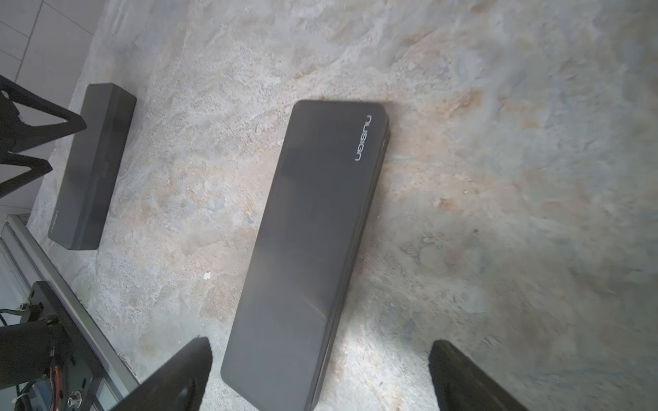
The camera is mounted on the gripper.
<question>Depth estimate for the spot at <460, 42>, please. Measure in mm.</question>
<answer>Approximately 155 millimetres.</answer>
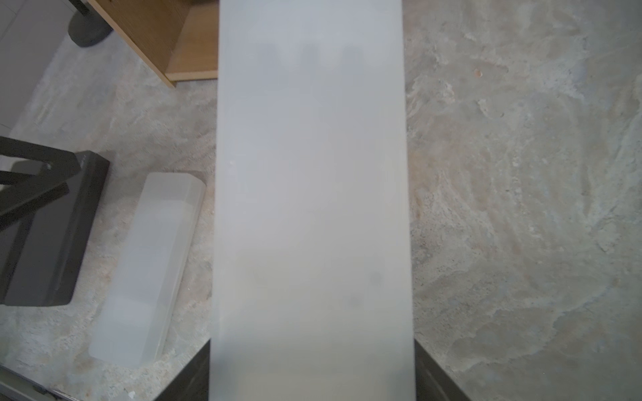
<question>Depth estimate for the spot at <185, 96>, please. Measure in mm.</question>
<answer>Approximately 351 millimetres.</answer>
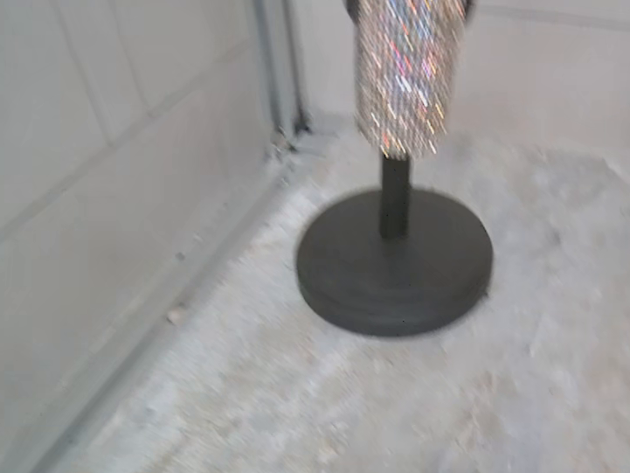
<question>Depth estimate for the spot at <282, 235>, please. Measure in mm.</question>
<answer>Approximately 364 millimetres.</answer>
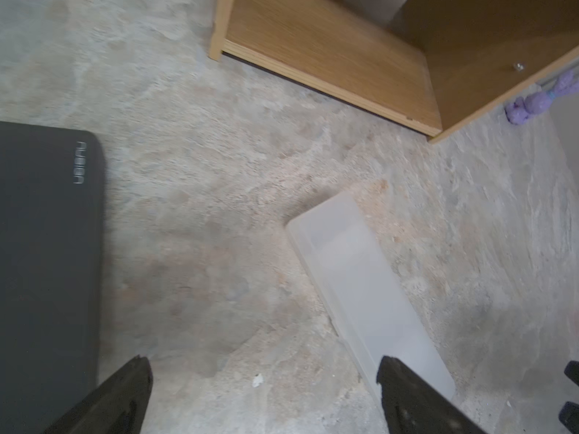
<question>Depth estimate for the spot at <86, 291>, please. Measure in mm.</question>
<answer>Approximately 123 millimetres.</answer>
